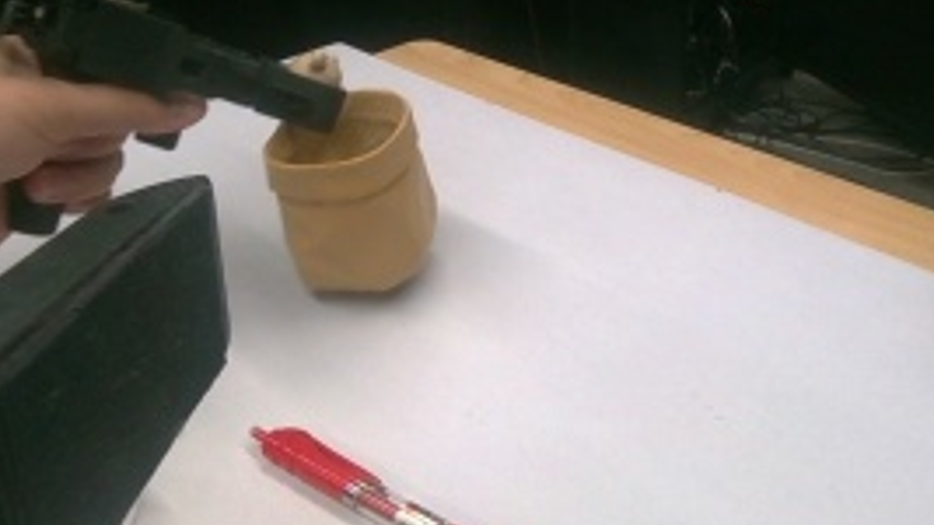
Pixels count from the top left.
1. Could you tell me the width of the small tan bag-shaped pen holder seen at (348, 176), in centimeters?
~7 cm.
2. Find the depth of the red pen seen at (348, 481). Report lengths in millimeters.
~277 mm.
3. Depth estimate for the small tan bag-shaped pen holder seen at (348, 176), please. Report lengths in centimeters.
~34 cm.
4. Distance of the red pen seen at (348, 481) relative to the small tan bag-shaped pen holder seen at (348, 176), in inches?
~5 in.
